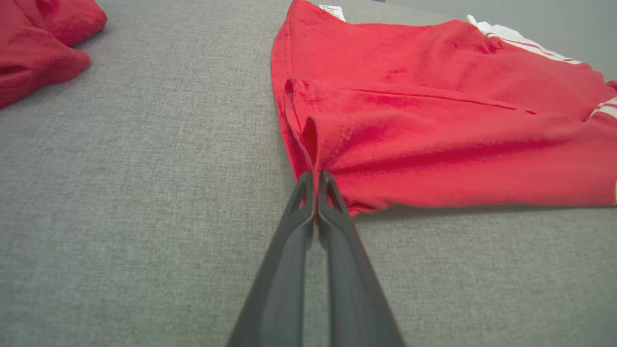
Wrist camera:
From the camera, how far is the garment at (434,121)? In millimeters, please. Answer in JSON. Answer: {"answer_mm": 173}
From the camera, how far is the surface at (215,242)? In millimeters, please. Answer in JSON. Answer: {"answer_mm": 110}
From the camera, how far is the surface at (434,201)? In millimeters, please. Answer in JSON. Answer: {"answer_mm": 135}
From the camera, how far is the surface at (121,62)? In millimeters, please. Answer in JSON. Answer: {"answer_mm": 163}
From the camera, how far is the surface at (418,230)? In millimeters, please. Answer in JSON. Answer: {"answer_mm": 127}
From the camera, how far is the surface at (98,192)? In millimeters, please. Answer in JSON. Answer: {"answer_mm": 112}
